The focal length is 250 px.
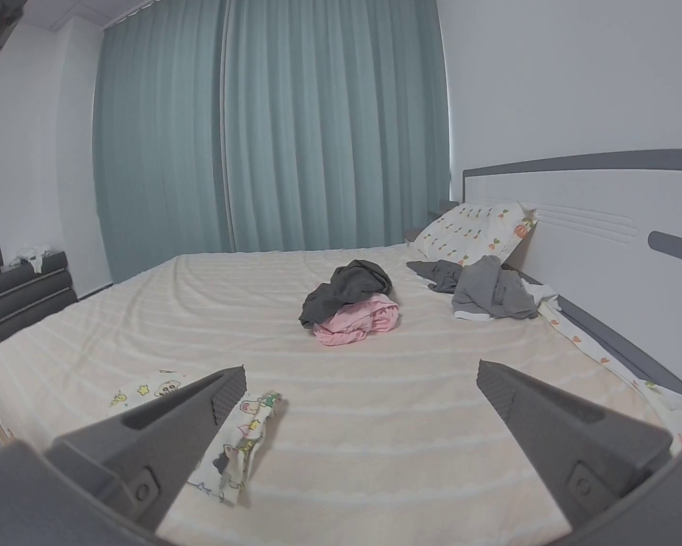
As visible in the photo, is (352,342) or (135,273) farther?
(135,273)

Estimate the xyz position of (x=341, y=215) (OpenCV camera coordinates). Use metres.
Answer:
(0.005, -0.420, 1.780)

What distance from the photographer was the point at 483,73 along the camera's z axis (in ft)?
2.919

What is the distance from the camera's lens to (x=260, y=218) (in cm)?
183.2

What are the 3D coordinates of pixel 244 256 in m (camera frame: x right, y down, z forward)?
(-0.616, -0.098, 1.527)

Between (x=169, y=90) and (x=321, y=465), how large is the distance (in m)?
2.552

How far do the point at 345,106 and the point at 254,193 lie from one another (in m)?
0.923

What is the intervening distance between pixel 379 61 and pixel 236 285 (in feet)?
5.741

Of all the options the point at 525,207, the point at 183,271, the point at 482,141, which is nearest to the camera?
the point at 525,207

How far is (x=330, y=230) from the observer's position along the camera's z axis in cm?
182.3

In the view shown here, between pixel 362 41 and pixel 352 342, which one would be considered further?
pixel 362 41

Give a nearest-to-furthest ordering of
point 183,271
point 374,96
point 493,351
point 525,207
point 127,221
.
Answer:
point 493,351 → point 525,207 → point 183,271 → point 374,96 → point 127,221

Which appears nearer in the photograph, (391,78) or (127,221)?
(391,78)

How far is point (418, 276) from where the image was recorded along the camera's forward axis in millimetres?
974

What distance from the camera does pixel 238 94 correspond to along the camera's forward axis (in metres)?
1.508

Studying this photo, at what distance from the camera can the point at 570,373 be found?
37.0 centimetres

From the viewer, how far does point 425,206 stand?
178.6 cm

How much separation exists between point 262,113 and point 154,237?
147.0 centimetres

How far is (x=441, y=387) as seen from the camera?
1.424 ft

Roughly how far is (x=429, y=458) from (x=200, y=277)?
119.7 centimetres

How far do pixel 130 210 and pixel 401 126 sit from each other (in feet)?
8.169

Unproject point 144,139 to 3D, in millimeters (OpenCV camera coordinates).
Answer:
(-1753, -1115, 1646)

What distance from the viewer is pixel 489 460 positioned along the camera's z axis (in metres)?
0.276
